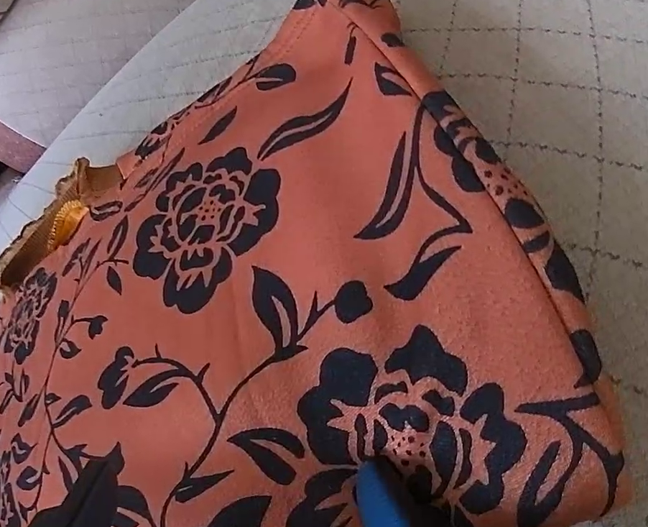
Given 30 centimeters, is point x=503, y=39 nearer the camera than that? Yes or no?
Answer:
Yes
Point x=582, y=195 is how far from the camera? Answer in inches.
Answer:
Roughly 5.3 inches.
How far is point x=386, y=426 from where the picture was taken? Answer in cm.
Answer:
Approximately 11.0 centimeters.
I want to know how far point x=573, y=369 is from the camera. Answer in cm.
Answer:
Around 9.1 centimeters.
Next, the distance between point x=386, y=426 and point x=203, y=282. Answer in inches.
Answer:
Approximately 3.5 inches.
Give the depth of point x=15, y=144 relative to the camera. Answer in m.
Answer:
Roughly 0.573 meters from the viewpoint.
